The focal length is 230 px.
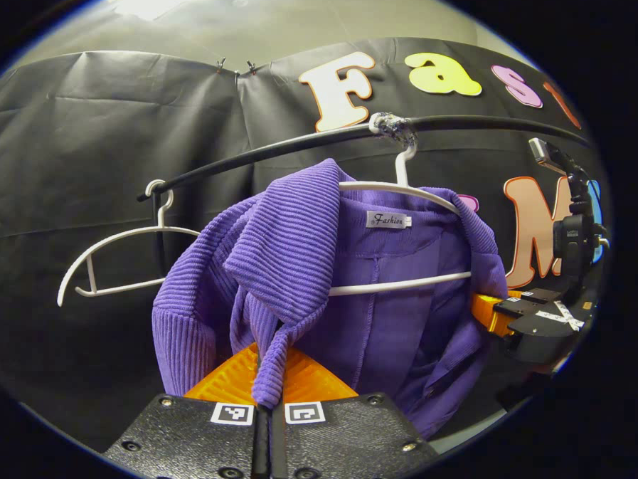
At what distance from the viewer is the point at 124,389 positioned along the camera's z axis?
0.885ft

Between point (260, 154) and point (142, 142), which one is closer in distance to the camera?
point (260, 154)

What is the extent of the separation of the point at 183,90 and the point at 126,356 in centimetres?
85.9

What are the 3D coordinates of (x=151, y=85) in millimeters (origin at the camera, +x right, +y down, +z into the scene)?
(-436, -518, 367)

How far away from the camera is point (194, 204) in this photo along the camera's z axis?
502 mm

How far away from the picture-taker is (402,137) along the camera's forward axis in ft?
0.660

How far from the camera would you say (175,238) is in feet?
1.519

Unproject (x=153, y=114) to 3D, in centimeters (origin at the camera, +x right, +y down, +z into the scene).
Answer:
(-40.4, -38.1, 39.0)

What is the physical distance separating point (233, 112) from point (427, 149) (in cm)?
62.6

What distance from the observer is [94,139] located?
0.259 metres

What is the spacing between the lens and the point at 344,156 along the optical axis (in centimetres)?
56.7

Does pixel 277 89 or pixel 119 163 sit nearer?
pixel 119 163

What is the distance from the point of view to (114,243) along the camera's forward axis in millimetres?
317

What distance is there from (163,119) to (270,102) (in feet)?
1.249

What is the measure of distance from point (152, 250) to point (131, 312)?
0.170m

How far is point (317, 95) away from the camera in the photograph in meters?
0.583

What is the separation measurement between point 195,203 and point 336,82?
592 mm

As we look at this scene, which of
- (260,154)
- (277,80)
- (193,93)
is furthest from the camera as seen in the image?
(277,80)

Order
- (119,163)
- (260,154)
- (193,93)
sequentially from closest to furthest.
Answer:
(260,154) < (119,163) < (193,93)

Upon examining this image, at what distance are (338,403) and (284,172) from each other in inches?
25.66

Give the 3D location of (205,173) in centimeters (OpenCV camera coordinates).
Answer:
(-14.7, -10.2, 26.2)

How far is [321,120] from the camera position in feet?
1.937

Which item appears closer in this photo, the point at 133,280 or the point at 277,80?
the point at 133,280
